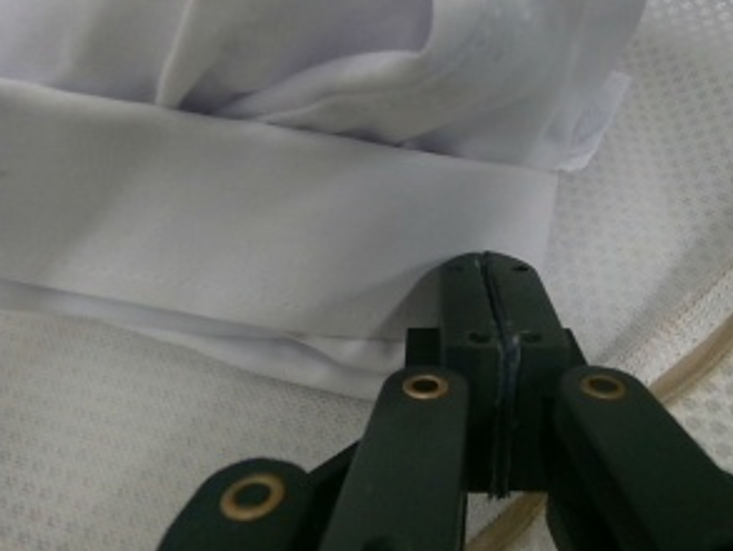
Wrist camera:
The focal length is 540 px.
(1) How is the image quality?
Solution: The image is somewhat soft and low in resolution, with dim, muted lighting.
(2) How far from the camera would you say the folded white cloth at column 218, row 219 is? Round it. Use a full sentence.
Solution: In this image, the depth of the folded white cloth at column 218, row 219 is roughly 10 cm.
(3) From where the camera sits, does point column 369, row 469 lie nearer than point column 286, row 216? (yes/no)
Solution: Yes.
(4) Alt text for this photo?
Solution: A black robot gripper at the edge of a folded white cloth on a pale, textured mesh surface.
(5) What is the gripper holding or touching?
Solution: Its closed jaws are at the edge of the white fabric, but it isn't clear whether they are gripping it.
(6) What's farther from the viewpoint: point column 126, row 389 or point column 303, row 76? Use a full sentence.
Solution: Checking point column 126, row 389 against point column 303, row 76, the farther from the camera turns out to be point column 126, row 389.
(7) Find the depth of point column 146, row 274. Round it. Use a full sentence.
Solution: From the lens, point column 146, row 274 is about 11 cm away.
